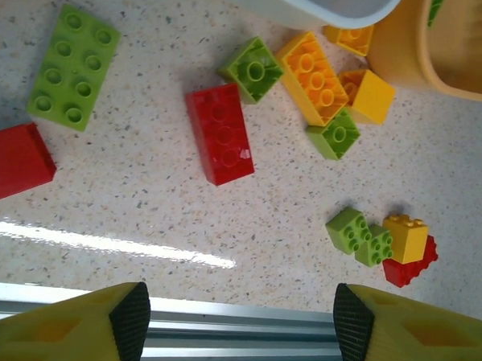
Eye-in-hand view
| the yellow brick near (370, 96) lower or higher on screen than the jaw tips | Higher. |
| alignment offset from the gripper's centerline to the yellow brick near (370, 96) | 10.1 cm to the right / 2.3 cm up. |
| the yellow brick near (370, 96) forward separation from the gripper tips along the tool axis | 18.7 cm. |
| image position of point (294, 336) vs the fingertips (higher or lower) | Lower. |
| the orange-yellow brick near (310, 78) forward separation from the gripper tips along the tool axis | 17.4 cm. |
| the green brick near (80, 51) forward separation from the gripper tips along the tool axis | 12.3 cm. |
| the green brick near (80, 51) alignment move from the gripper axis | 9.3 cm to the left / 6.0 cm up. |
